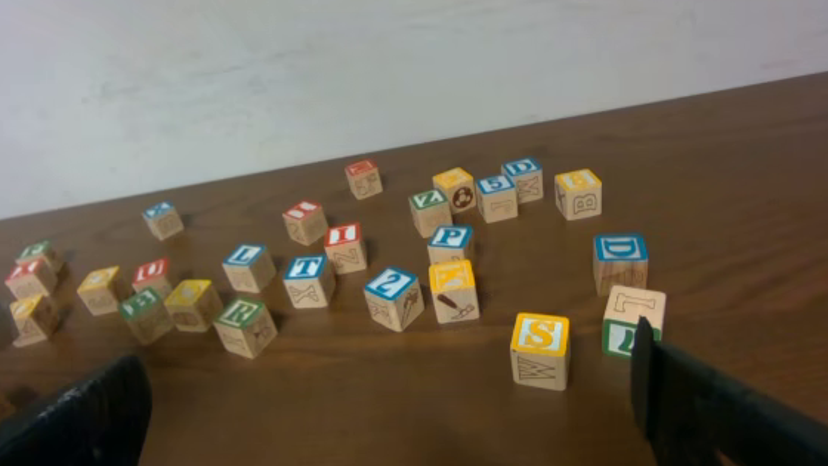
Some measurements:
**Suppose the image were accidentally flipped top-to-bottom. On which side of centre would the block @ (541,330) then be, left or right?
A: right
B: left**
A

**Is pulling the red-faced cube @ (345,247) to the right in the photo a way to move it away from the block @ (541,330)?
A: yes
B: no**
B

